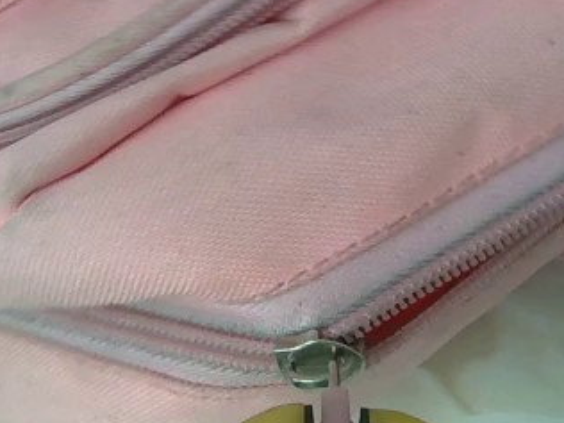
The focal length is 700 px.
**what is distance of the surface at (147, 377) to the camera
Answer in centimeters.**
12.9

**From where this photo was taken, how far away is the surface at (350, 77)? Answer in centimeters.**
11.7

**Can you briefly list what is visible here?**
Pink fabric, zippers, metal slider, yellow gripper tips

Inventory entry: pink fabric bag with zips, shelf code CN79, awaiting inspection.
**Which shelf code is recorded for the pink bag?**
CN79

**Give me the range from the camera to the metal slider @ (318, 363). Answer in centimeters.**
10.9

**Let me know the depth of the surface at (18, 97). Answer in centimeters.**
12.3

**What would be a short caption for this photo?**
Close-up of a pink zippered bag

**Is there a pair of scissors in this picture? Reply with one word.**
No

